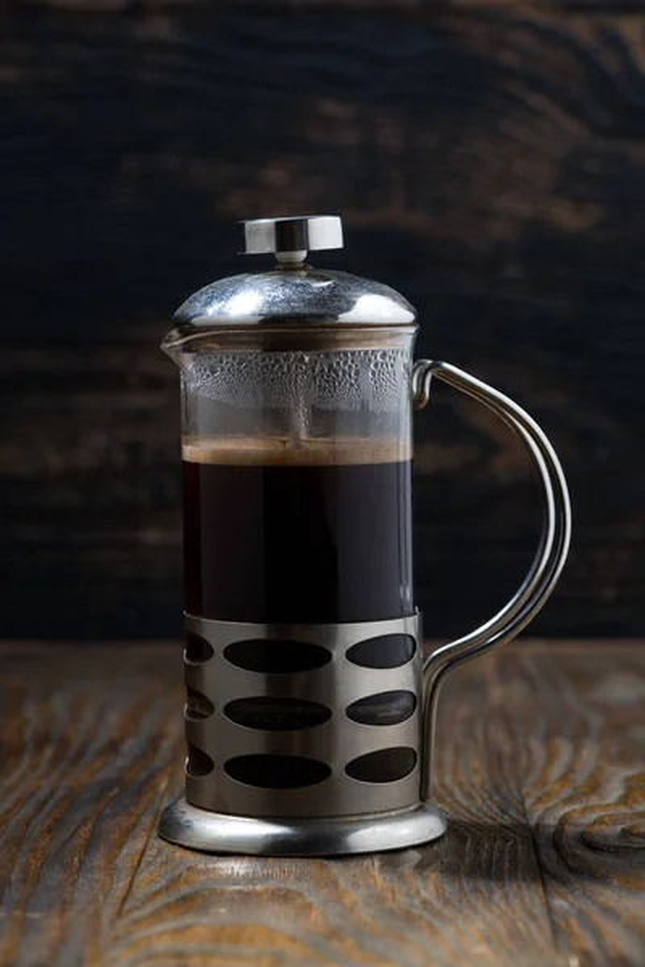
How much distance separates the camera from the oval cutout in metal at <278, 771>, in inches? 28.0 in
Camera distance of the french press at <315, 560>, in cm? 70.9 cm
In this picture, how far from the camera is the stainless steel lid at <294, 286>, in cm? 70.6 cm
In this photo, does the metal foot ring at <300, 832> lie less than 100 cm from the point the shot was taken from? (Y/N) Y
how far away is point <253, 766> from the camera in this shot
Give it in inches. 28.0 in
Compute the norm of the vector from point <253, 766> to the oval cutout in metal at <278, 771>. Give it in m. 0.007 m
